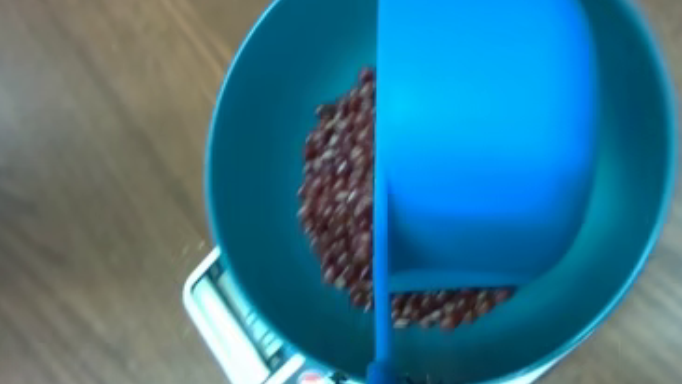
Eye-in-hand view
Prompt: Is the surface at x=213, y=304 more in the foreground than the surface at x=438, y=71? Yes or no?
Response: no

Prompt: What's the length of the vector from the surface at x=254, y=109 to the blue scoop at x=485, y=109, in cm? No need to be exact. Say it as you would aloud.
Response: seventeen centimetres

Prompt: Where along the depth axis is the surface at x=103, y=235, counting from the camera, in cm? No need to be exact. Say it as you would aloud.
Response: thirty-nine centimetres

